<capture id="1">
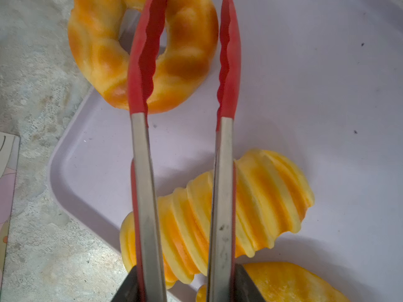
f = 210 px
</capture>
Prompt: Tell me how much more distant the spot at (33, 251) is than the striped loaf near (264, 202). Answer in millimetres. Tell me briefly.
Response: 48 mm behind.

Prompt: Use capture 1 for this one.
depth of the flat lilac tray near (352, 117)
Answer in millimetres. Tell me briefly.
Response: It's 177 mm away.

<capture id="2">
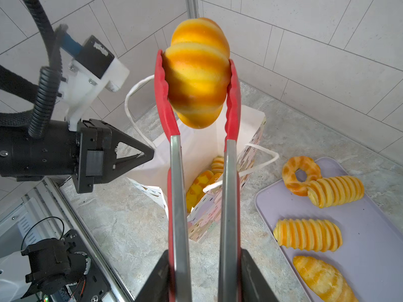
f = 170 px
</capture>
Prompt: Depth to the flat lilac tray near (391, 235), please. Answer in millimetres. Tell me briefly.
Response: Estimated at 385 mm.

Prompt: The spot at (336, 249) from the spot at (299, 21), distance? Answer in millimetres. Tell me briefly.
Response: 531 mm

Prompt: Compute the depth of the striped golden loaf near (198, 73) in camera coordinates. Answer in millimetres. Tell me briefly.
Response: It's roughly 122 mm from the lens.

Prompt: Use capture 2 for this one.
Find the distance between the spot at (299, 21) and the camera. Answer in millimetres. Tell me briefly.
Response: The camera is 454 mm from the spot at (299, 21).

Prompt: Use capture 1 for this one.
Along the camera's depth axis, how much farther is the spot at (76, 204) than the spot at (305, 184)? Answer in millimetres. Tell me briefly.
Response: Around 31 mm, I think.

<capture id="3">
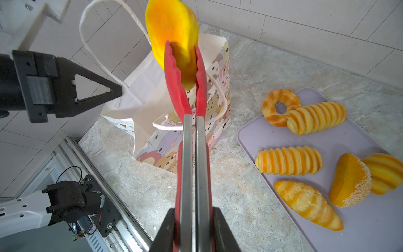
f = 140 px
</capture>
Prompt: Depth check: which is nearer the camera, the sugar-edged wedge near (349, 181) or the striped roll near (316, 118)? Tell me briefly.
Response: The sugar-edged wedge, I think.

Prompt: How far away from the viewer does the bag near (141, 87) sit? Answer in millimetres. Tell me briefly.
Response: Depth: 252 mm.

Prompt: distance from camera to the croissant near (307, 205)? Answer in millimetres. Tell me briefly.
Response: 303 mm.

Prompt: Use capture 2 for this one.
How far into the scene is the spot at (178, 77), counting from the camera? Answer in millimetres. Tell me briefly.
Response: It's about 125 mm away.

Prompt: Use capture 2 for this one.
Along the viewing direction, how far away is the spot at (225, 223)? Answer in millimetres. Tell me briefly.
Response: It's roughly 80 mm from the lens.

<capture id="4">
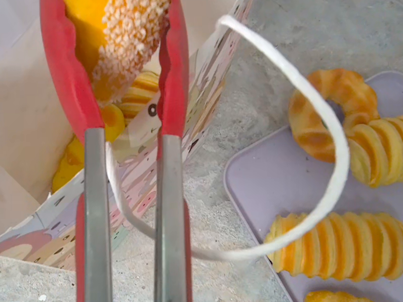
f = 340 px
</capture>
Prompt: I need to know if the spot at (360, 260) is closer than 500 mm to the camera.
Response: yes

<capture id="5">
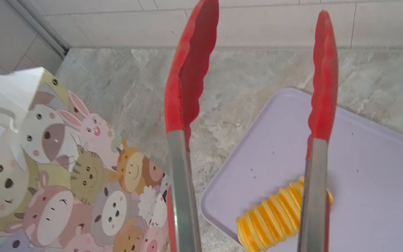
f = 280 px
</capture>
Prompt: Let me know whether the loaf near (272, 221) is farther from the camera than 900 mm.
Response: no

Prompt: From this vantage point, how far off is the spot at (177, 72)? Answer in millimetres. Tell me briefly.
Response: 139 mm or so.

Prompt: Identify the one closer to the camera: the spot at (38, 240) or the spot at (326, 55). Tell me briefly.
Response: The spot at (326, 55), by the look of it.

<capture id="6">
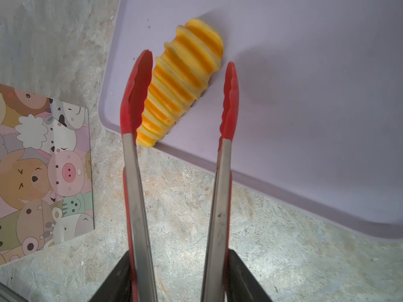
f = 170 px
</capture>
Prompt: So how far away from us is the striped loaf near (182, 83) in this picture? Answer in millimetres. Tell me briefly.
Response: Approximately 185 mm.

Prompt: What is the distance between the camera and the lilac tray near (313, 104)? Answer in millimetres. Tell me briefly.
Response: Estimated at 177 mm.

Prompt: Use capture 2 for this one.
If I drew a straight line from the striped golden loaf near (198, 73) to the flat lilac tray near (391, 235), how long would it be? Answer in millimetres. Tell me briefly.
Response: Just about 581 mm.

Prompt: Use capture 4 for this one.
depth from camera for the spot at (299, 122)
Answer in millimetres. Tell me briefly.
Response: The camera is 423 mm from the spot at (299, 122).

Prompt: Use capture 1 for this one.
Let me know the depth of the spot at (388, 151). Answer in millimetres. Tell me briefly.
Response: About 178 mm from the camera.

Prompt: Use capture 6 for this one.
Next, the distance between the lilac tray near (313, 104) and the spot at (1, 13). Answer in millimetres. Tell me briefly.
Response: They're about 794 mm apart.

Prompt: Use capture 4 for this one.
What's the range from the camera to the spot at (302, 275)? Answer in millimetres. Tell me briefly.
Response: That's 399 mm.

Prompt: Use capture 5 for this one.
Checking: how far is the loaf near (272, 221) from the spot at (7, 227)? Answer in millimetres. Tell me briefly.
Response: Just about 280 mm.

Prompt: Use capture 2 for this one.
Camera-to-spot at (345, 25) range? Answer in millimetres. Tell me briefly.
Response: I'd say 398 mm.

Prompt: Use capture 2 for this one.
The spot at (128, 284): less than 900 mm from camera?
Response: yes

